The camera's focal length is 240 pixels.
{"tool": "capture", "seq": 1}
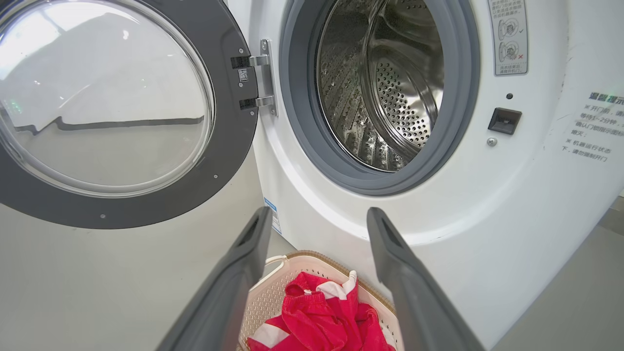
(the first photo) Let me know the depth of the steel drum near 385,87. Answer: About 63.1 centimetres
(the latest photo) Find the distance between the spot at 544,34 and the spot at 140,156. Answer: About 54.8 centimetres
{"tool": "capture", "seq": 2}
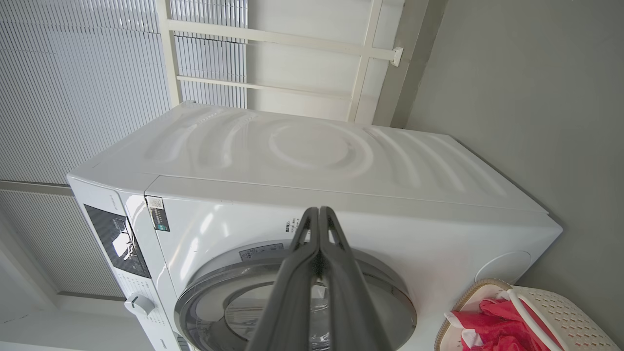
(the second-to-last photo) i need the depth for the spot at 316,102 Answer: About 50.6 centimetres
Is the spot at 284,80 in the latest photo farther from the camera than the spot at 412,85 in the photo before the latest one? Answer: Yes
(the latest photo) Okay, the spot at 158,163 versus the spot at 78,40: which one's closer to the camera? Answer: The spot at 158,163
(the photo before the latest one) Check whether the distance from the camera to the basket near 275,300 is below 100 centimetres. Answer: Yes
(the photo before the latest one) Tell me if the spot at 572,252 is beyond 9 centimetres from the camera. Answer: Yes
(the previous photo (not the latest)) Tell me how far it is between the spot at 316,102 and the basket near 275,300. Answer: About 42.7 centimetres
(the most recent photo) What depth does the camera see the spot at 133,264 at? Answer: About 44.0 centimetres
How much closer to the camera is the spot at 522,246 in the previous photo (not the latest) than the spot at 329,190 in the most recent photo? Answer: 13.8 centimetres
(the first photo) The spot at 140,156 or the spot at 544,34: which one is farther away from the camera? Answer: The spot at 140,156
